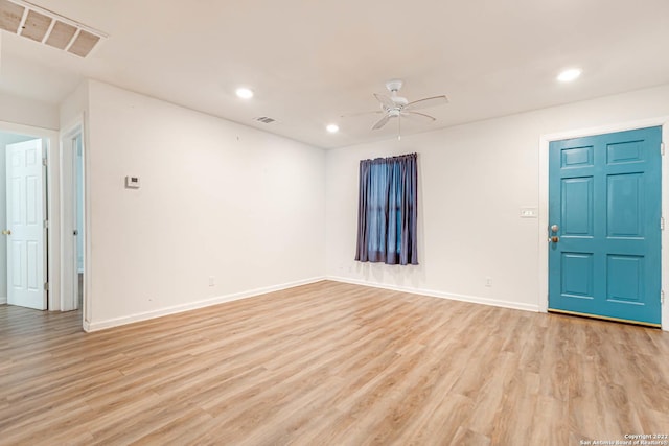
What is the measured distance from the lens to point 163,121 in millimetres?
3971

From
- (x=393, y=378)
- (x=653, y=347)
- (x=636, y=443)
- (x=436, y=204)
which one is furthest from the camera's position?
(x=436, y=204)

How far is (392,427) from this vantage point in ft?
5.99

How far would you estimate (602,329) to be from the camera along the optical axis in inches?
139

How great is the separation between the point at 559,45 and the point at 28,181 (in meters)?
6.42

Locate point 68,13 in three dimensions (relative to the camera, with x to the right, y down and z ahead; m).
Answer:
(-1.97, -1.56, 2.32)

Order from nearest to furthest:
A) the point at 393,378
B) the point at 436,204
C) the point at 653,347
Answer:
the point at 393,378 → the point at 653,347 → the point at 436,204

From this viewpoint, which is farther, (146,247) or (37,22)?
(146,247)

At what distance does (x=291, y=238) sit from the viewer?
5789 mm

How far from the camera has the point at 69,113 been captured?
3.86 meters

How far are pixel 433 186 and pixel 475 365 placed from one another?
10.3ft

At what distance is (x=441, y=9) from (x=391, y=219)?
357cm

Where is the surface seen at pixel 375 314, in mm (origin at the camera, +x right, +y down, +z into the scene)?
(535, 1192, 4055)

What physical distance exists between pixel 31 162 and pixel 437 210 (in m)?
5.92

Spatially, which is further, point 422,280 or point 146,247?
point 422,280

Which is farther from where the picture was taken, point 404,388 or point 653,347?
point 653,347

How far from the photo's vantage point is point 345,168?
628 cm

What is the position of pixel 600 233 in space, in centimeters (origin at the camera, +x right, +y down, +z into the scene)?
(327, 13, 384)

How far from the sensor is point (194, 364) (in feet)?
8.59

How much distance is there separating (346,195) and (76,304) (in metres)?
4.58

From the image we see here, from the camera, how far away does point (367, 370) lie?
100 inches

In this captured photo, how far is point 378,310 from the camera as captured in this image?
4246 millimetres

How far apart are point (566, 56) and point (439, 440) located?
334 centimetres
